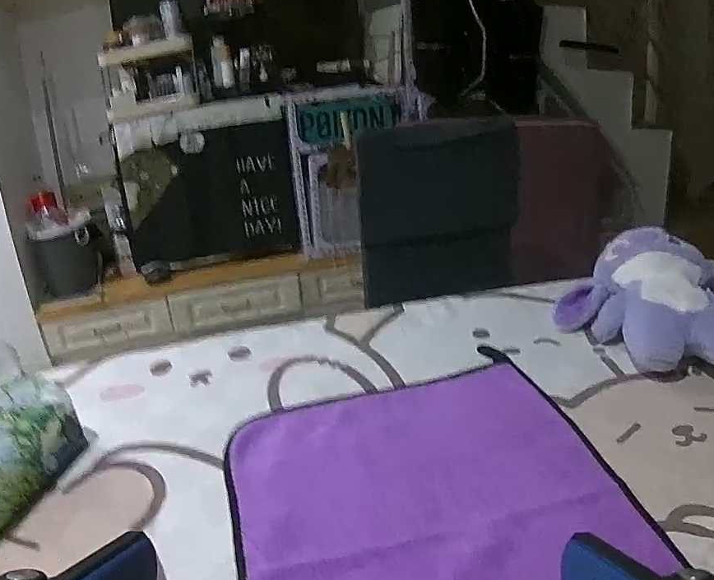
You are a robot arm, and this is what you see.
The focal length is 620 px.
Operator: What is the direct line distance between the point at (455, 254) and the point at (331, 10)?
(a) 4.7 ft (b) 2.6 ft
Robot: (a)
Operator: depth of the point at (455, 254)
(a) 8.8 ft (b) 4.7 ft
Robot: (b)
Operator: which one closer to camera, the point at (51, 118) or the point at (430, 579)?
(a) the point at (51, 118) (b) the point at (430, 579)
Robot: (b)
Operator: Depth of the point at (563, 200) from the viewer?
(a) 6.9 ft (b) 4.7 ft
Robot: (a)
Operator: Range to the point at (331, 10)?
(a) 7.7 ft (b) 5.4 ft
Robot: (a)
Operator: Do you think the point at (530, 393) or the point at (305, 210) is closer to the camera?
(a) the point at (530, 393) (b) the point at (305, 210)
Robot: (a)
Operator: Estimate, in the real 3D scene, the distance from the point at (530, 393) to the point at (563, 200).
(a) 5.6 ft (b) 3.0 ft
Robot: (a)
